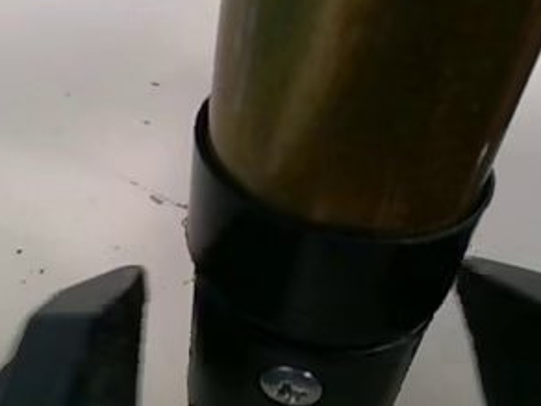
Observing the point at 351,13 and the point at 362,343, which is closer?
the point at 351,13

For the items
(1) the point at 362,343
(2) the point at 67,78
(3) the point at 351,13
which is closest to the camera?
(3) the point at 351,13

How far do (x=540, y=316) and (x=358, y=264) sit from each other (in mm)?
21

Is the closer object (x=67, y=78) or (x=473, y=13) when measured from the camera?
(x=473, y=13)

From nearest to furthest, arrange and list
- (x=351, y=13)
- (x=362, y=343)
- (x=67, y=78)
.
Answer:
(x=351, y=13), (x=362, y=343), (x=67, y=78)

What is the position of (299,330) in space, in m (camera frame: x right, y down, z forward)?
(0.003, 0.013, 0.077)

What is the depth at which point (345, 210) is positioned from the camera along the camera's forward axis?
0.070 m

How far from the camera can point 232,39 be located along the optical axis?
0.210 ft

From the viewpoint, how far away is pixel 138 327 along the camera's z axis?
8.9 centimetres

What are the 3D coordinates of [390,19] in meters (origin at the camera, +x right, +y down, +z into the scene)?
(0.009, -0.014, 0.059)

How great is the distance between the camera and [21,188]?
7.60 inches

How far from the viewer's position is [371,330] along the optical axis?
77 mm

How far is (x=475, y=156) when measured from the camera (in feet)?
0.240

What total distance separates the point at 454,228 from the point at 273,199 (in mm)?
18

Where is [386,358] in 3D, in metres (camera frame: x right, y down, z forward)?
(0.013, 0.018, 0.083)

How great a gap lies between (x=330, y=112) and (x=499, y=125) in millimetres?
20

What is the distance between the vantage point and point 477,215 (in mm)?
73

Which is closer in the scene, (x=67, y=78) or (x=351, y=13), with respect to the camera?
(x=351, y=13)

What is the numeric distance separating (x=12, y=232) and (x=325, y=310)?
12.6cm

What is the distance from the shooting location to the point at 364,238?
69 mm

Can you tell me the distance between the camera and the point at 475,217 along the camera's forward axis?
0.240 ft

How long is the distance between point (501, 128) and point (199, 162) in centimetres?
3.0
